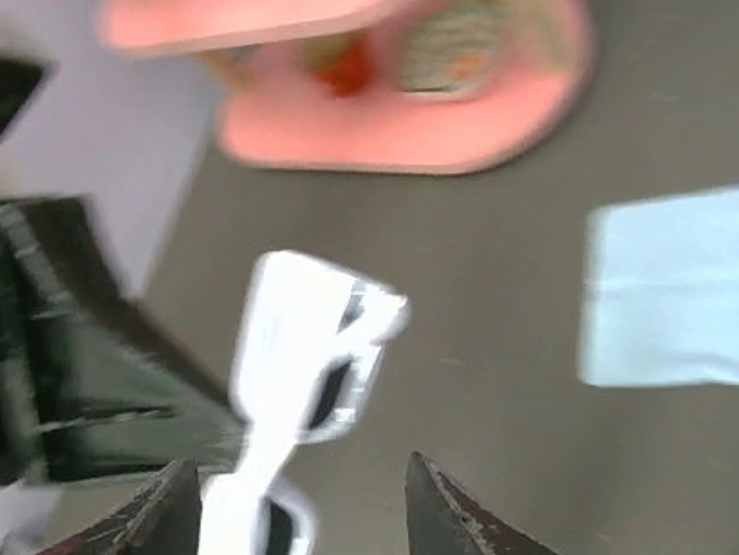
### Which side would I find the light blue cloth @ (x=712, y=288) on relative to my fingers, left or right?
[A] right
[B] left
A

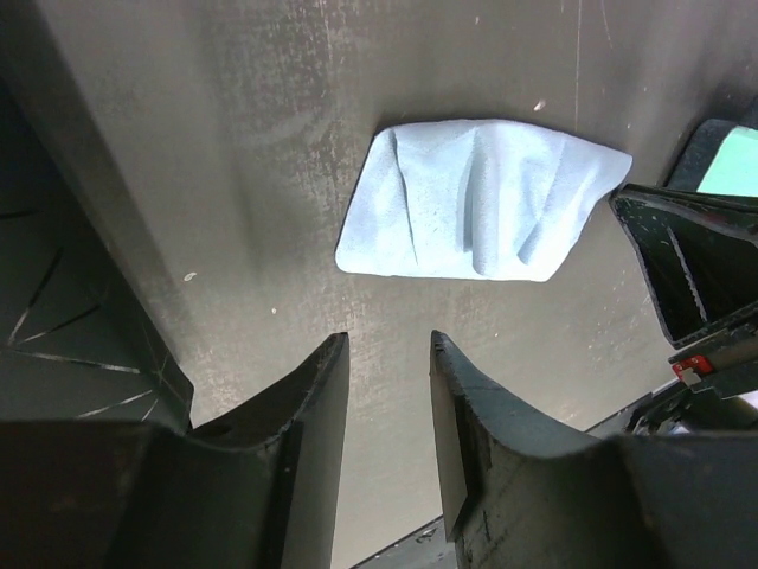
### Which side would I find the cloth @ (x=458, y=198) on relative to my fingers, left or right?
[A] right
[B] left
A

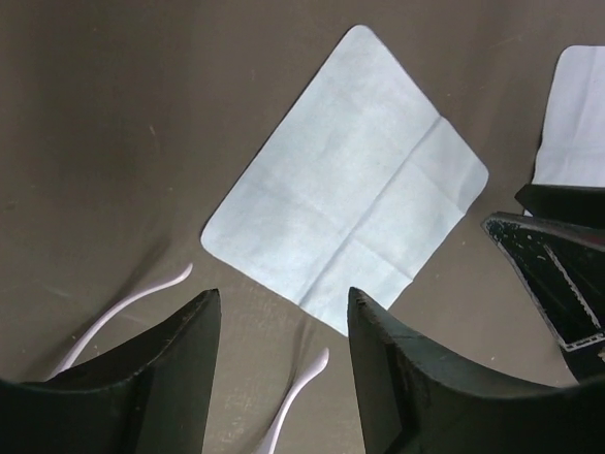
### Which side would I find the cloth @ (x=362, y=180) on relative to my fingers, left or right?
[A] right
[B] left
A

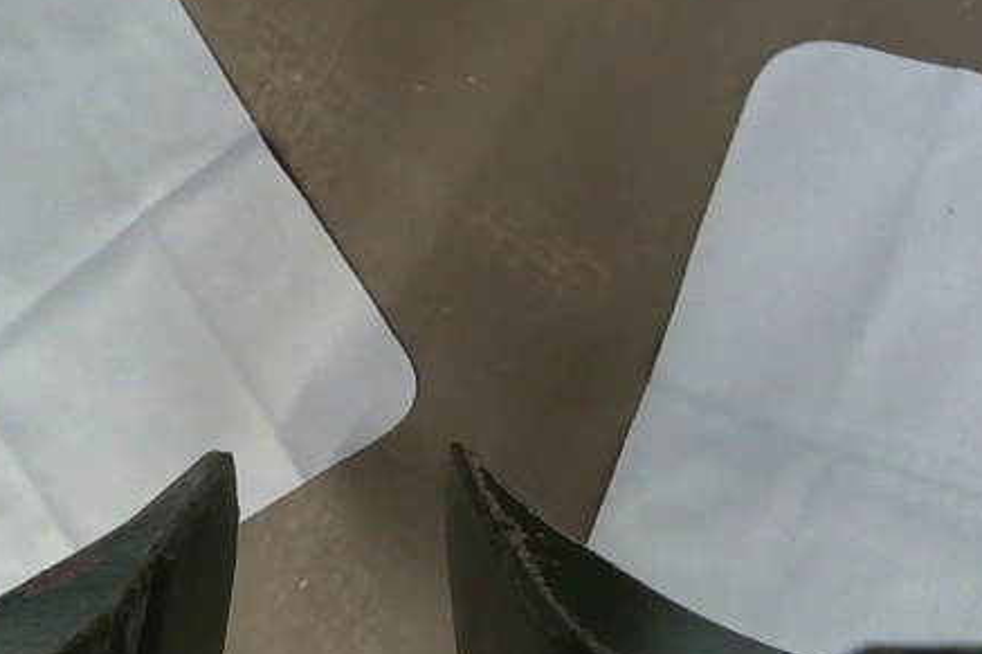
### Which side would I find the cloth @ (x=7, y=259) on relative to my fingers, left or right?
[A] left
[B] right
A

